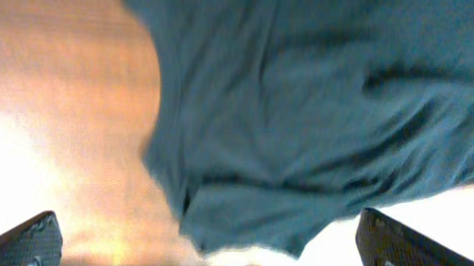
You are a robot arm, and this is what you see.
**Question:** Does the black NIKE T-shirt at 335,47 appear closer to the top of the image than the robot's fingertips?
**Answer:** Yes.

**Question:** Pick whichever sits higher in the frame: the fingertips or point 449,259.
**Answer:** The fingertips are higher in the frame.

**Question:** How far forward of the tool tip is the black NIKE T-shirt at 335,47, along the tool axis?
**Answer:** Projected onto the approach axis, the distance from the fingertips to the black NIKE T-shirt at 335,47 comes to 29.7 cm.

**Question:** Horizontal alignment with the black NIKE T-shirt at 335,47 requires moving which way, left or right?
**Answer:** From the hand's current position, the black NIKE T-shirt at 335,47 is to the right.

